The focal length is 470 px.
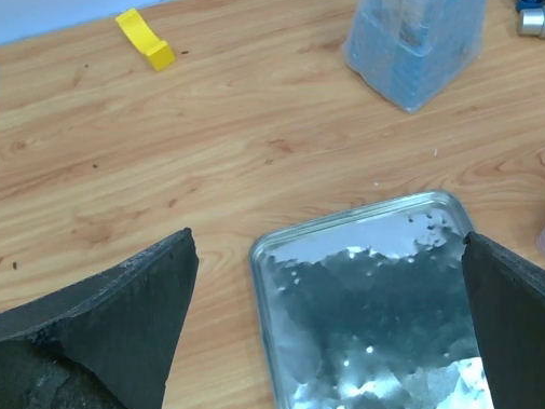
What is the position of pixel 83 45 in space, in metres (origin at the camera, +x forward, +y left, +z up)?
(0.552, 0.212, 0.180)

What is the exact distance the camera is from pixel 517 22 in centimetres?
44.5

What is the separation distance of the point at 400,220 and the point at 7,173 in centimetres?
38.5

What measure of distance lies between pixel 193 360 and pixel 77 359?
311 millimetres

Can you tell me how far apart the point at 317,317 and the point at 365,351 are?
0.045 meters

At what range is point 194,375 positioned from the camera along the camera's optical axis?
0.375 metres

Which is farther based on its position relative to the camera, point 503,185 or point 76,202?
point 76,202

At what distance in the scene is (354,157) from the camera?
1.412ft

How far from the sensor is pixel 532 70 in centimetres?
43.5

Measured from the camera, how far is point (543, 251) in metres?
0.358

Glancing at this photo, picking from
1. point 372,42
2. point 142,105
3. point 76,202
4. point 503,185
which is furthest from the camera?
point 142,105

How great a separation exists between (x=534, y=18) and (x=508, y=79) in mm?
67

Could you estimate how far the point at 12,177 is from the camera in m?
0.488

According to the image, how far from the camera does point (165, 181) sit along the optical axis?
1.493 feet

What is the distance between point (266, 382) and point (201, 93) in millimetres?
292

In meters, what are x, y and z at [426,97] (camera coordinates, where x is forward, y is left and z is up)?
(0.432, -0.149, 0.103)

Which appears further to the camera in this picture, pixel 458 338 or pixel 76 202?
pixel 76 202

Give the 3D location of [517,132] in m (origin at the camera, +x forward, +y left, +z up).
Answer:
(0.410, -0.230, 0.068)

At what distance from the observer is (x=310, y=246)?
0.397m

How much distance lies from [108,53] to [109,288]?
19.71 inches

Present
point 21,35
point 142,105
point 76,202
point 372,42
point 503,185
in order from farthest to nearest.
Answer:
point 21,35 → point 142,105 → point 76,202 → point 372,42 → point 503,185

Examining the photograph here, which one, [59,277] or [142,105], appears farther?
[142,105]

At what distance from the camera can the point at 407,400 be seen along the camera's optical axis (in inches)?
13.07
